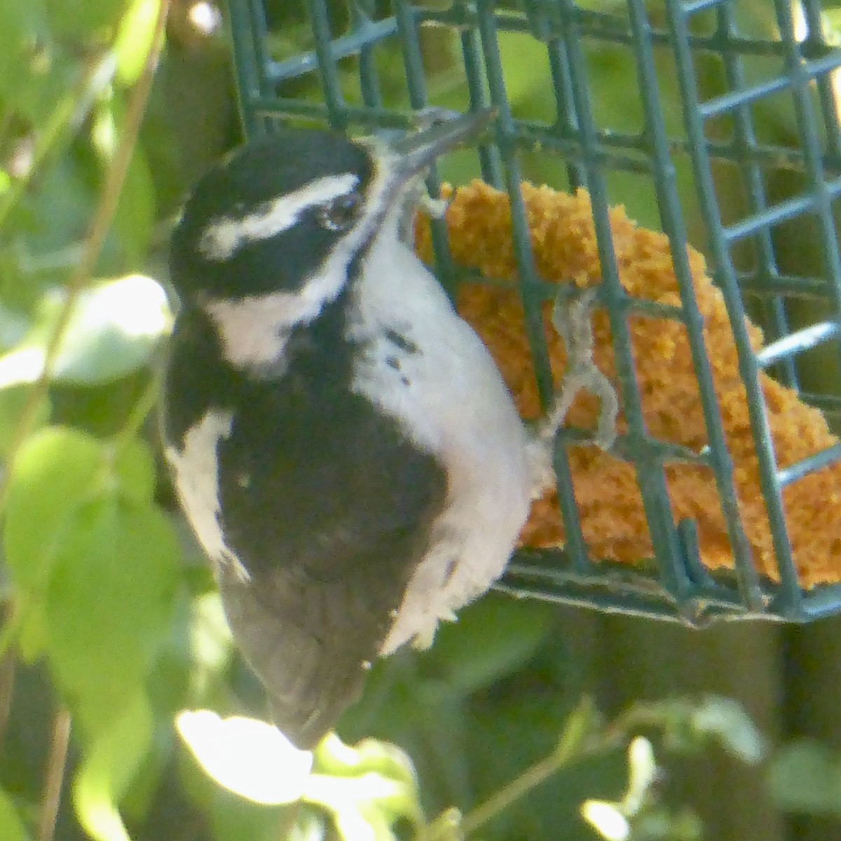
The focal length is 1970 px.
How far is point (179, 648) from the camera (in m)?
0.472
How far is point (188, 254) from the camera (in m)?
0.415
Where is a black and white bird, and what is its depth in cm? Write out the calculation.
Pixel: (336, 415)
Endpoints: (305, 132), (315, 743)
Size in pixels = sqrt((315 - 305)^2 + (743 - 132)^2) = 611 px
Real size: about 13.2 cm
Depth = focal length * real size / size in pixels = 1970 * 13.2 / 611 = 42.6 cm
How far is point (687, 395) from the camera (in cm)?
42.2
